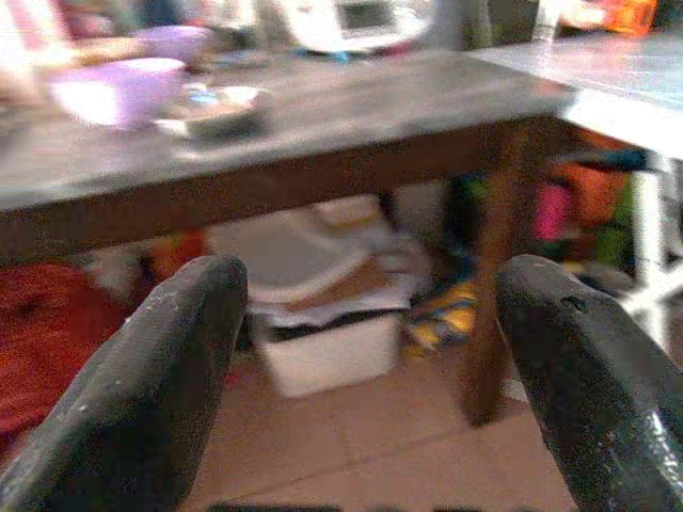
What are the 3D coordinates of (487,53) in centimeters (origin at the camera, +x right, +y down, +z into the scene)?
(25.6, -36.2, 77.5)

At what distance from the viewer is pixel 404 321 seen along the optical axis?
103.3 cm

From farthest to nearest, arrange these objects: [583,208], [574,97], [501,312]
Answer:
[583,208], [574,97], [501,312]

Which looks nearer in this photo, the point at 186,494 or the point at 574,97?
the point at 186,494

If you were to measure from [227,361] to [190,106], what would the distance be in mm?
463

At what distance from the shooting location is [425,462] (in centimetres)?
84.9

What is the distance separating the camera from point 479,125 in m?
0.49

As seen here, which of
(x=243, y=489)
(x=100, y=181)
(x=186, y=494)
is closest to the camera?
(x=186, y=494)

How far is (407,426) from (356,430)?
10.6 centimetres

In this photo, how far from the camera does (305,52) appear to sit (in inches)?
33.27

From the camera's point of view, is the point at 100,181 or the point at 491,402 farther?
the point at 491,402

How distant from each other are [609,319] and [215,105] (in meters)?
0.50

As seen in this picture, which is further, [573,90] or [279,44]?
[279,44]

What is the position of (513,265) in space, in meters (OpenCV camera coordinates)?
(0.037, 0.002, 0.095)

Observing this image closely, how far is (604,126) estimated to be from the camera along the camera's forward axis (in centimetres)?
48.3

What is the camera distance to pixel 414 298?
3.419ft

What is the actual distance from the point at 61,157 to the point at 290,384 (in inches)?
26.03

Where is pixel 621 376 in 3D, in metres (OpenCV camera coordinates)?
(0.039, 0.017, 0.061)

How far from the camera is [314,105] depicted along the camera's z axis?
542mm

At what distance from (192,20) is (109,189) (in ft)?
2.14

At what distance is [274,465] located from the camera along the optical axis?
86.4cm

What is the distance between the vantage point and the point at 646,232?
64.6 centimetres

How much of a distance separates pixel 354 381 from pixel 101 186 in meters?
0.74
